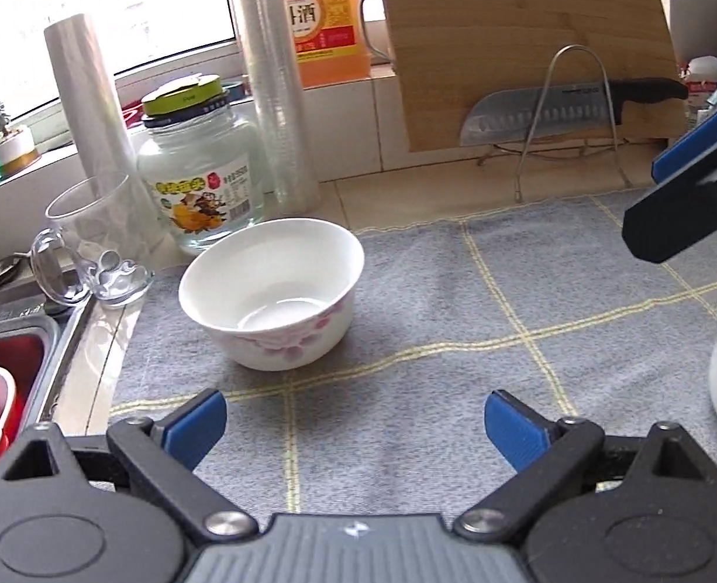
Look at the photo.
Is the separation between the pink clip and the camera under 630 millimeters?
The camera can't see the pink clip from here.
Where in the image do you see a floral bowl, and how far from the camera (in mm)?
<273, 293>, 299 millimeters
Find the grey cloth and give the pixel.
<419, 308>
